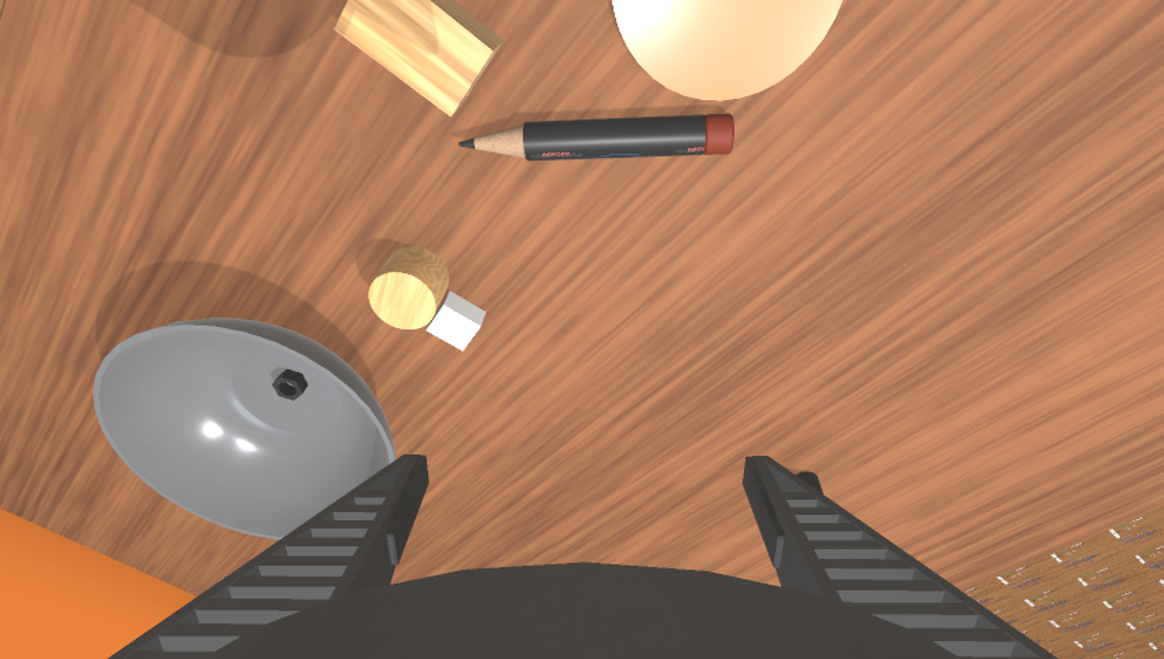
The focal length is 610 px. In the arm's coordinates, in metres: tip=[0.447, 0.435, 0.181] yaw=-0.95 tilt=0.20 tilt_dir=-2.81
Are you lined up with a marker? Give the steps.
Marker: pixel (612, 137)
Going straight down, the gripper lands at: (612, 138)
Error right in the image ≈ 0.000 m
Error up in the image ≈ 0.000 m
Image right, in the arm's axes = (cos(yaw), sin(yaw)) = (cos(-0.95), sin(-0.95)) = (0.582, -0.813)
Image up, in the arm's axes = (-sin(yaw), cos(yaw)) = (0.813, 0.582)
Move = error right × image right + error up × image up = 0.000 × (0.582, -0.813) + 0.000 × (0.813, 0.582) = (0.000, 0.000) m
New position = tip + move = (0.447, 0.435) + (0.000, 0.000) = (0.447, 0.435) m
Distance to move = √(0.000² + 0.000²) = 0.000 m
Lined up (within 0.02 m)? 0.000 < 0.02, so yes
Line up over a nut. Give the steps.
Nut: pixel (286, 387)
Going straight down, the gripper lands at: (612, 138)
Error right in the image ≈ -0.196 m
Error up in the image ≈ -0.160 m
Image right, in the arm's axes = (cos(yaw), sin(yaw)) = (cos(-0.95), sin(-0.95)) = (0.582, -0.813)
Image up, in the arm's axes = (-sin(yaw), cos(yaw)) = (0.813, 0.582)
Move = error right × image right + error up × image up = -0.196 × (0.582, -0.813) + (-0.160) × (0.813, 0.582) = (-0.244, 0.066) m
New position = tip + move = (0.447, 0.435) + (-0.244, 0.066) = (0.203, 0.501) m
Distance to move = √((-0.244)² + 0.066²) = 0.253 m
Lined up already (within 0.02 m)? 0.253 ≥ 0.02, so no
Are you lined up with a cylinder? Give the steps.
Cylinder: pixel (409, 288)
Going straight down, the gripper lands at: (612, 138)
Error right in the image ≈ -0.099 m
Error up in the image ≈ -0.073 m
Image right, in the arm's axes = (cos(yaw), sin(yaw)) = (cos(-0.95), sin(-0.95)) = (0.582, -0.813)
Image up, in the arm's axes = (-sin(yaw), cos(yaw)) = (0.813, 0.582)
Move = error right × image right + error up × image up = -0.099 × (0.582, -0.813) + (-0.073) × (0.813, 0.582) = (-0.117, 0.038) m
New position = tip + move = (0.447, 0.435) + (-0.117, 0.038) = (0.330, 0.473) m
Distance to move = √((-0.117)² + 0.038²) = 0.123 m
Lined up (within 0.02 m)? 0.123 ≥ 0.02, so no
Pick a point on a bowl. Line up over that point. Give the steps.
Bowl: pixel (238, 424)
Going straight down, the gripper lands at: (612, 138)
Error right in the image ≈ -0.238 m
Error up in the image ≈ -0.194 m
Image right, in the arm's axes = (cos(yaw), sin(yaw)) = (cos(-0.95), sin(-0.95)) = (0.582, -0.813)
Image up, in the arm's axes = (-sin(yaw), cos(yaw)) = (0.813, 0.582)
Move = error right × image right + error up × image up = -0.238 × (0.582, -0.813) + (-0.194) × (0.813, 0.582) = (-0.296, 0.081) m
New position = tip + move = (0.447, 0.435) + (-0.296, 0.081) = (0.151, 0.516) m
Distance to move = √((-0.296)² + 0.081²) = 0.307 m
Lined up already (within 0.02 m)? 0.307 ≥ 0.02, so no
